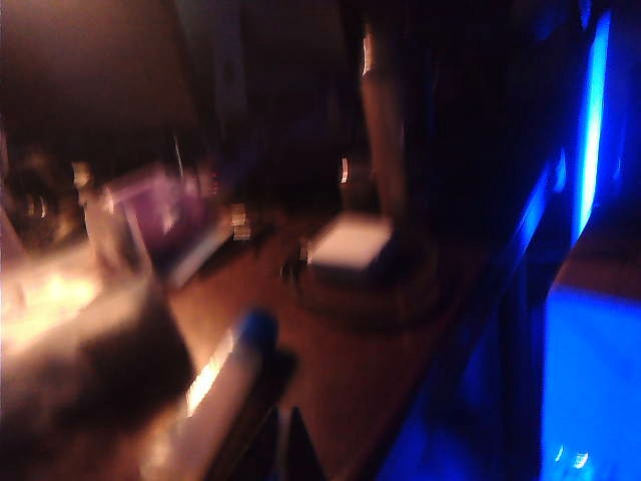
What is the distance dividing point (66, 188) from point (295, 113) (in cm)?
48.5

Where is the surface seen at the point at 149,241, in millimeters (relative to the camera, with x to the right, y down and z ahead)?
(-225, 2, 582)

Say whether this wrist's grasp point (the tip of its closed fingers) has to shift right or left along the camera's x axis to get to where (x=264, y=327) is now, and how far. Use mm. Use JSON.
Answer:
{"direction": "left", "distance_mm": 44}

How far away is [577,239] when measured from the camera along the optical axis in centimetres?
41.5

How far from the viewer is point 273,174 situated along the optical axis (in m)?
0.84

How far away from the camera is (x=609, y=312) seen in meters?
0.33

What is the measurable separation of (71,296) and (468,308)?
360 millimetres

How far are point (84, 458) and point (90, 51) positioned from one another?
0.70 metres

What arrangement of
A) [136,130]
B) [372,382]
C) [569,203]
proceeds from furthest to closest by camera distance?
[136,130], [569,203], [372,382]

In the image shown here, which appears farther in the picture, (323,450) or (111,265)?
(111,265)

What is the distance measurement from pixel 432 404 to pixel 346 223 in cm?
24.6

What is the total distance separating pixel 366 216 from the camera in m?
0.58

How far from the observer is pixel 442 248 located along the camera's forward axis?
1.638 feet

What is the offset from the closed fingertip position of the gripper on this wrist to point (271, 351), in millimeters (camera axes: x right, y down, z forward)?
(-39, 62, 305)

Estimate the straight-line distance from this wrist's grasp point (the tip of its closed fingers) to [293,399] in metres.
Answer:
0.28

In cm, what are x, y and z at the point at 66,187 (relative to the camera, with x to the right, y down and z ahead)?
(-52.2, -10.3, 92.1)

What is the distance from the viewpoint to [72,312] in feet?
1.21

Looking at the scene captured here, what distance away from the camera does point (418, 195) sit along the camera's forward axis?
0.52 meters

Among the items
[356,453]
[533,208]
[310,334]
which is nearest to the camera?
[356,453]

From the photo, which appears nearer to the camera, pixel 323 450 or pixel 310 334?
pixel 323 450

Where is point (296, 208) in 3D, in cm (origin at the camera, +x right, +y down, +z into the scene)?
(-4.4, -4.5, 68.2)

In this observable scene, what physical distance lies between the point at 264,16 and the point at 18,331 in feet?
2.12

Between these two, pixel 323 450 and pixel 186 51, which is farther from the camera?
pixel 186 51

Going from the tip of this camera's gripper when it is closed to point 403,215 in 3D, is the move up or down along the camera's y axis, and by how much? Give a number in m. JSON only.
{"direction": "up", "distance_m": 0.064}

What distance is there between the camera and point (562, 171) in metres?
0.66

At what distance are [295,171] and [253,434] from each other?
1.847 feet

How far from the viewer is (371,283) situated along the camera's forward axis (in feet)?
1.51
